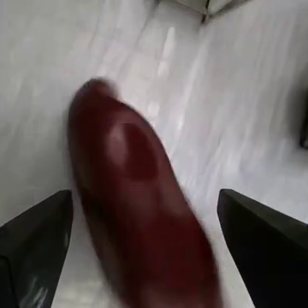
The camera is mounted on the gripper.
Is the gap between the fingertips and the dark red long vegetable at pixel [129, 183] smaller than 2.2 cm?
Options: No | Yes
Yes
